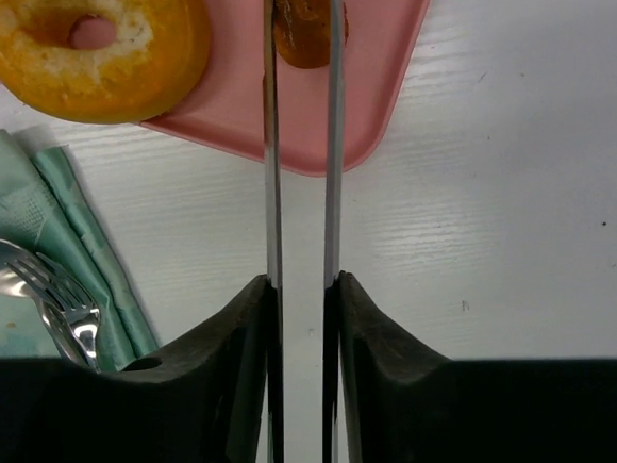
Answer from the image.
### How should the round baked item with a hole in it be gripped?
Gently, to avoid squashing it.

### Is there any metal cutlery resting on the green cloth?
Yes, there is.

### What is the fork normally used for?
Picking up and eating food.

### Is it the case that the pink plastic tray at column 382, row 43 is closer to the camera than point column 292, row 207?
Yes

